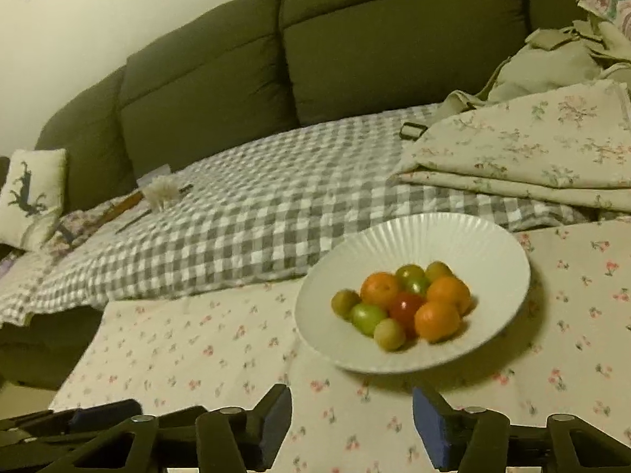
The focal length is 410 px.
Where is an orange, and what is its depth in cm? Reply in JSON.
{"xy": [438, 320], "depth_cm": 29.9}
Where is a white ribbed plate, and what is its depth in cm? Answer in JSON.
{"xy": [480, 251], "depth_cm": 37.2}
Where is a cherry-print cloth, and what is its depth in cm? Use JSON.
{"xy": [628, 335], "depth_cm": 26.3}
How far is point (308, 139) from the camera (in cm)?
78.2
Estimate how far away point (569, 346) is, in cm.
28.5
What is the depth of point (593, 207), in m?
0.36
